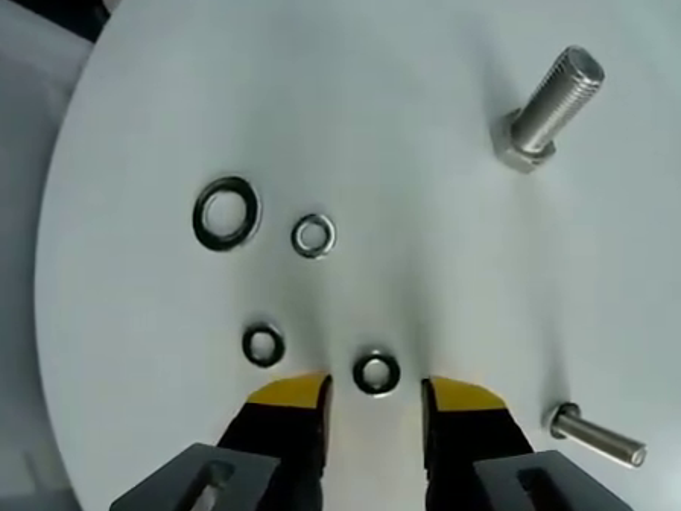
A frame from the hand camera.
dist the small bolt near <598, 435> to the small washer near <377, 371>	4 inches
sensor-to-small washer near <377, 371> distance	5 inches
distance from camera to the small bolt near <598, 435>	3 inches
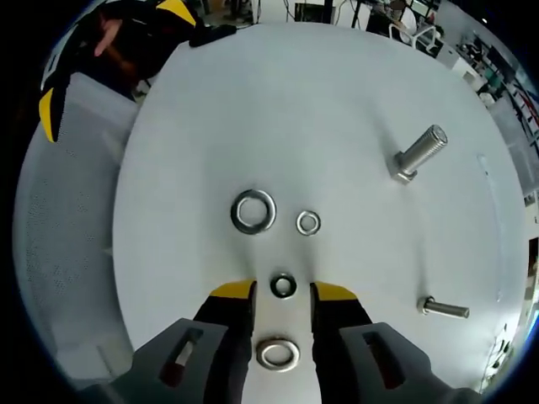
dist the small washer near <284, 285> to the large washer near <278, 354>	2 inches
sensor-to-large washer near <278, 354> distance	4 inches
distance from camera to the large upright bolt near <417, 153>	4 inches
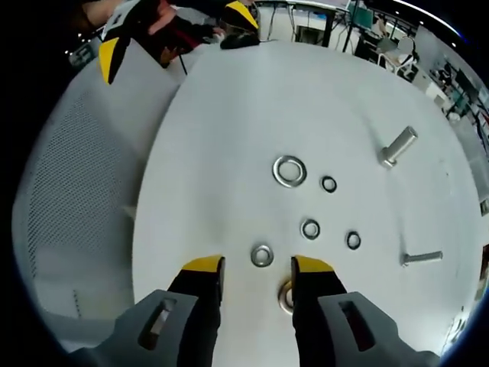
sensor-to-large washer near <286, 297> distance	4 inches
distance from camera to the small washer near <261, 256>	5 inches
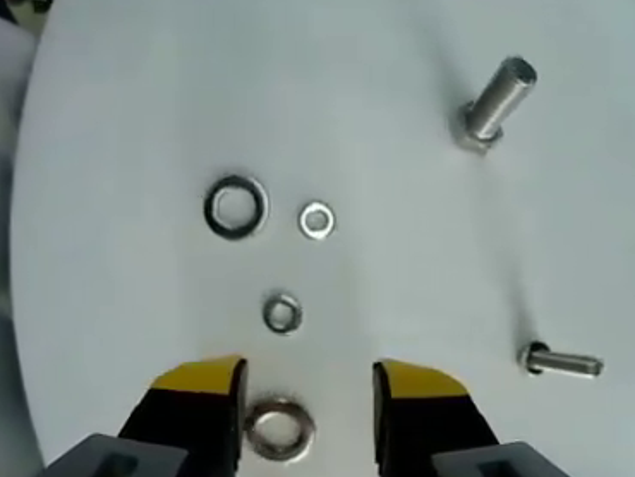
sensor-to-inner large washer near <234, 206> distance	7 inches
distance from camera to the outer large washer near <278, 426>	6 inches
